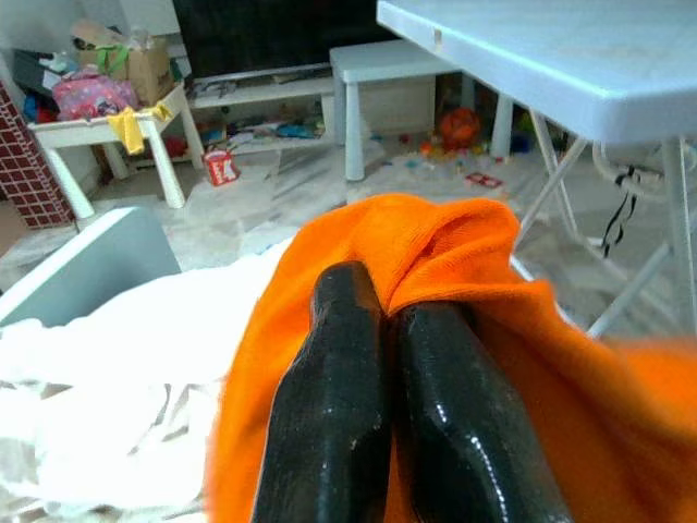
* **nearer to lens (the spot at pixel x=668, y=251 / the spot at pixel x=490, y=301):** the spot at pixel x=490, y=301
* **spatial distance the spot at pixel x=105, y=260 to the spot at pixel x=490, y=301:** 0.484 metres
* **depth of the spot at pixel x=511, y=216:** 0.085 metres
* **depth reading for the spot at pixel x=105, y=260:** 0.466 metres
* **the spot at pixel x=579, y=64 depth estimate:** 0.417 metres
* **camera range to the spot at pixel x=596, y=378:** 0.075 metres
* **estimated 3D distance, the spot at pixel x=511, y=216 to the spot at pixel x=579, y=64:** 0.418 metres
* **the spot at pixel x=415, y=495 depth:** 0.061 metres
